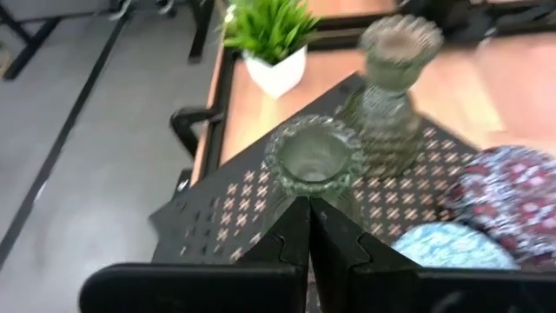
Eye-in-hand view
How far is the point at 493,233 from the point at 376,243? (Unit: centimeters) Digits only. 10.8
How big is the depth gap between the point at 536,110 and the point at 376,243? (Unit: centimeters) Digits only. 30.8
Estimate the distance between the camera and the point at 70,49. (Unit: centimeters) Digits only. 205.2
Compute the norm of the vector from the point at 527,53 to the point at 536,110. (Unit: centimeters) Digits only. 12.1
Could you estimate how far the point at 66,36 is from the camera? (Unit: centimeters) Digits only. 216.1
The point at 70,49 from the point at 66,36, distance? (Unit: centimeters) Digits only. 22.0
